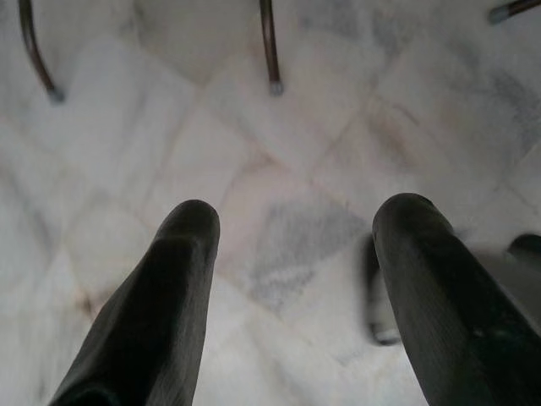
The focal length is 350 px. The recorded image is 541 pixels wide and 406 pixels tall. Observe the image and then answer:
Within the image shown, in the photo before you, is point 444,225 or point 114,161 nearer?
point 444,225

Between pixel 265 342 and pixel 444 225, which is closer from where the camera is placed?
pixel 444 225

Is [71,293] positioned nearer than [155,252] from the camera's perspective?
No

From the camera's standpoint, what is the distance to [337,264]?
609 mm

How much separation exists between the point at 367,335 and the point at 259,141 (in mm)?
392

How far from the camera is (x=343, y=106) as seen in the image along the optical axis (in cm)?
60.5

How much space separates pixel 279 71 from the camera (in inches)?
24.56

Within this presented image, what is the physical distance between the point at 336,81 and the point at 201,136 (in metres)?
0.265

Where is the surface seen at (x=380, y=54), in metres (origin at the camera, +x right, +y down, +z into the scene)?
(0.186, -0.258, 0.598)

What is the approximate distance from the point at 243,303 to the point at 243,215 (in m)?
0.164

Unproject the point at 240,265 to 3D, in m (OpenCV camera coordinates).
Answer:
(-0.062, 0.116, 0.640)

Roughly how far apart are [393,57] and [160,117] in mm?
439

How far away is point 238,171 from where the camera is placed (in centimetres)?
63.3

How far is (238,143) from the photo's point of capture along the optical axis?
24.91 inches

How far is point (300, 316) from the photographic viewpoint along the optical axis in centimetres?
62.2

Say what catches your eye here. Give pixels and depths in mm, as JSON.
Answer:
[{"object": "floor", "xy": [296, 152], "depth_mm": 616}]

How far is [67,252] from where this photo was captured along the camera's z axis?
2.275 ft

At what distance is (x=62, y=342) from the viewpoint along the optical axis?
702 millimetres
